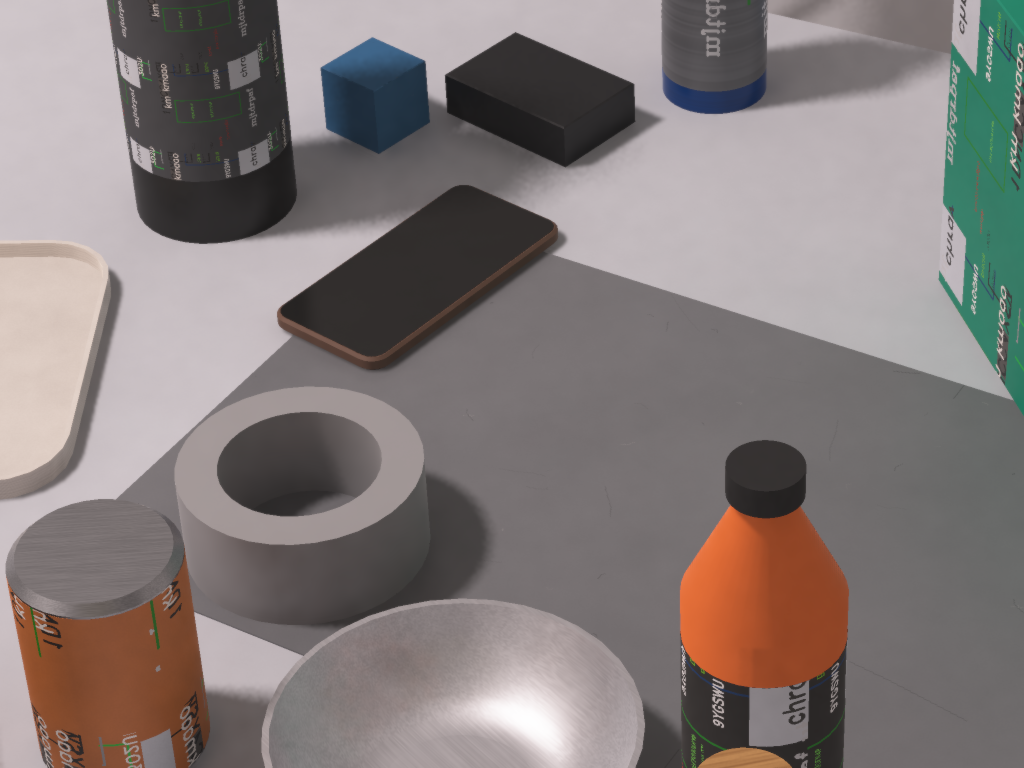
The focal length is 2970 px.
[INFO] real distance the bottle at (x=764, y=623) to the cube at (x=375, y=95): 0.60 m
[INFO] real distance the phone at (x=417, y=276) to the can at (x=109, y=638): 0.39 m
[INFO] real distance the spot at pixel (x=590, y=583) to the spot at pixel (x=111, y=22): 0.41 m
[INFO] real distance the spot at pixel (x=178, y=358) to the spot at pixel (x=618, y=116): 0.30 m
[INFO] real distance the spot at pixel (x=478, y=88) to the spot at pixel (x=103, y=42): 0.25 m
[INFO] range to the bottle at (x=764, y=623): 1.11 m
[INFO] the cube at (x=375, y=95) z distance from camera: 1.63 m
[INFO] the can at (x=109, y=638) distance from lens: 1.21 m
